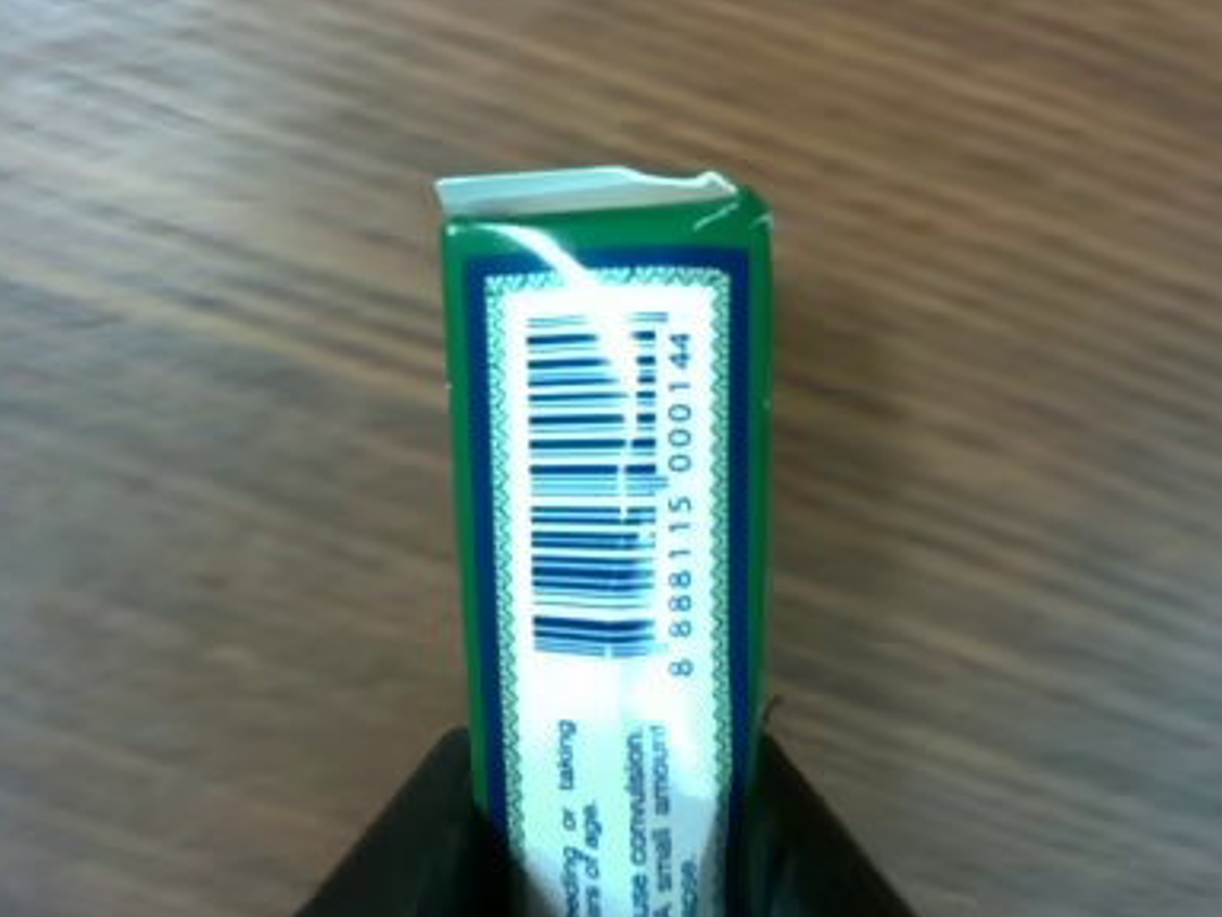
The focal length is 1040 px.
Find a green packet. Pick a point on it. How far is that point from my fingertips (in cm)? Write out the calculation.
Where the fingertips would meet: at (608, 777), depth: about 9.5 cm
Green packet: at (603, 259), depth: about 6.8 cm
Forward = object depth - fingertip depth = 6.8 - 9.5 = -2.7 cm
Right of the fingertips: about 0.0 cm
Down from the fingertips: about -4.4 cm
Straight-line distance = sqrt(forward^2 + right^2 + down^2) = sqrt((-2.7)^2 + 0.0^2 + (-4.4)^2) = 5.2 cm
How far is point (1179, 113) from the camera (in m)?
0.11
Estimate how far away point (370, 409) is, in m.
0.11
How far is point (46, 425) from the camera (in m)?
0.11
